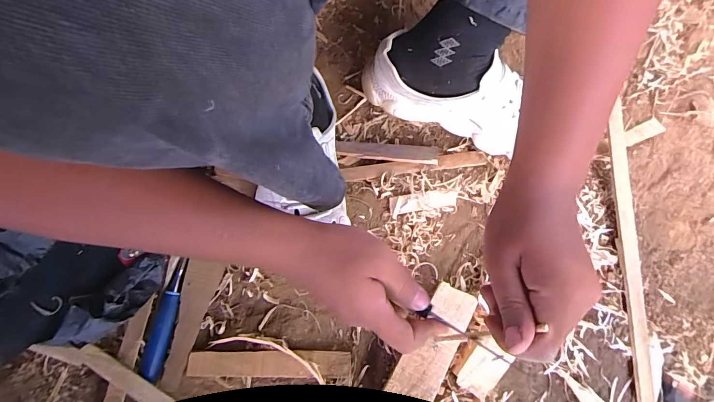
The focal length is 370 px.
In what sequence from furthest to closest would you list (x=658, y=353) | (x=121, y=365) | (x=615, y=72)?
(x=658, y=353) → (x=121, y=365) → (x=615, y=72)

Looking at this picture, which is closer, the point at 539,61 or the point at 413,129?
the point at 539,61

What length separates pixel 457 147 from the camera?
0.514 m

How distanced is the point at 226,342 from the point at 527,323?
375 mm

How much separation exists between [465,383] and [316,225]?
1.016ft

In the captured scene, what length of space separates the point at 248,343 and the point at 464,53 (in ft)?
1.422

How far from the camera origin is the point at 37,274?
0.451 meters

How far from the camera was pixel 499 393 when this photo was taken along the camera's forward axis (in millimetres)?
486

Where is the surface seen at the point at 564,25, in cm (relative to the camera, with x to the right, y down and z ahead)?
(13.5, -11.4, 24.1)

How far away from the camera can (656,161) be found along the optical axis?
51.6 centimetres

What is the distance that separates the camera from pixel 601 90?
24.5 centimetres

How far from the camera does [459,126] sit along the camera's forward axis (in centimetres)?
49.6

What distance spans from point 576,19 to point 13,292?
2.042 ft

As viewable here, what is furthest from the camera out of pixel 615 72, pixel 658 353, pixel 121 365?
pixel 658 353

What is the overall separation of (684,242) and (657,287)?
0.233 feet

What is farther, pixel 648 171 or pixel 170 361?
pixel 648 171

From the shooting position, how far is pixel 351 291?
0.941 ft

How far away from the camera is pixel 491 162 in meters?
0.505

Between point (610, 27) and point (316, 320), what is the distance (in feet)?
1.366

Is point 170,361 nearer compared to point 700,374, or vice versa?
point 170,361

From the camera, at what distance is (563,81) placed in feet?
0.816

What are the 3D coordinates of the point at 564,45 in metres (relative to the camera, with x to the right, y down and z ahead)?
(0.136, -0.102, 0.243)

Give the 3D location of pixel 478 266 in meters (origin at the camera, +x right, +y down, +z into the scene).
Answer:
(0.162, 0.087, 0.497)
